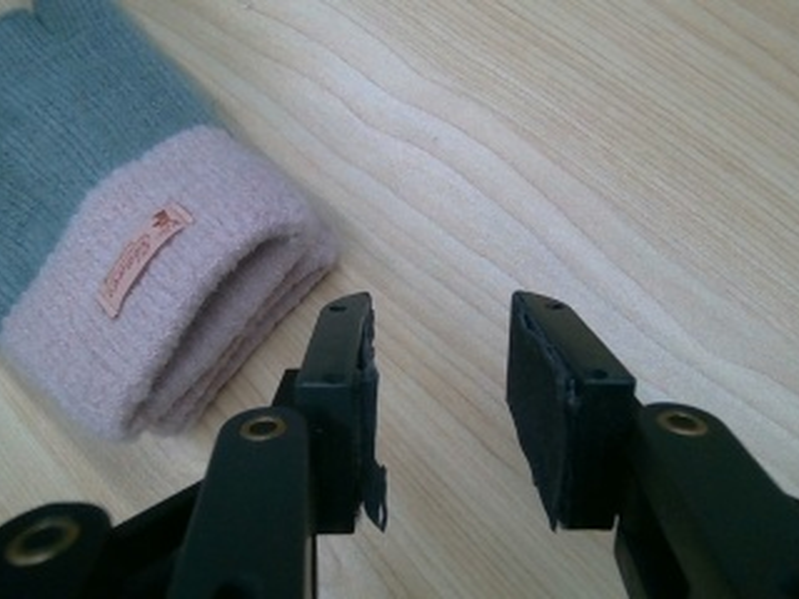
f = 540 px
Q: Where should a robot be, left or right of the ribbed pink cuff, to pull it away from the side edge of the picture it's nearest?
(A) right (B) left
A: A
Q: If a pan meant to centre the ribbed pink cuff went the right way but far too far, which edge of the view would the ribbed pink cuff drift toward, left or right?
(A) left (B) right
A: B
